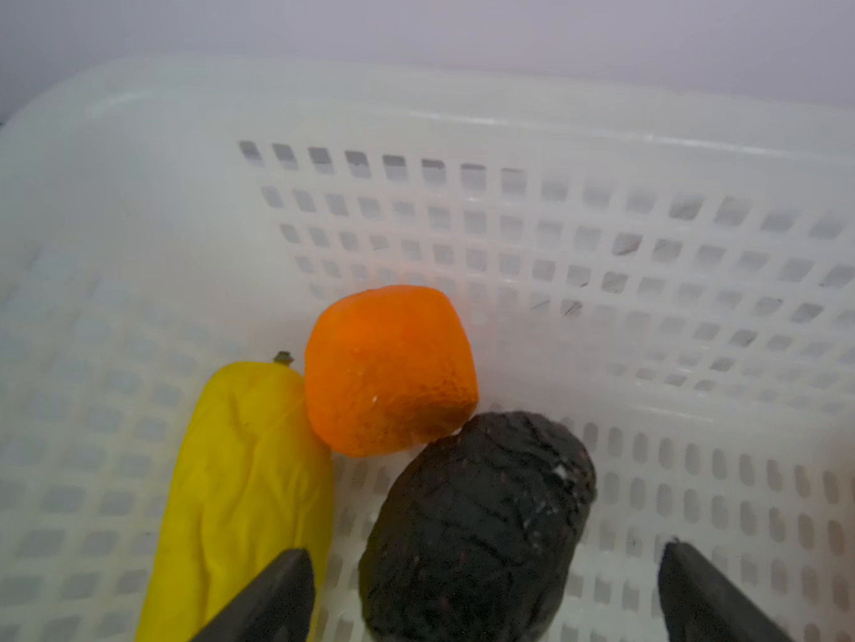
In this gripper camera view, is the small orange ball seen at (389, 379) narrow enough to fit between fingers that open to 10 cm? Answer yes or no.

Yes

Compared with the small orange ball seen at (389, 379), which side is the white perforated basket seen at (763, 287) on in the image, left or right?

Right

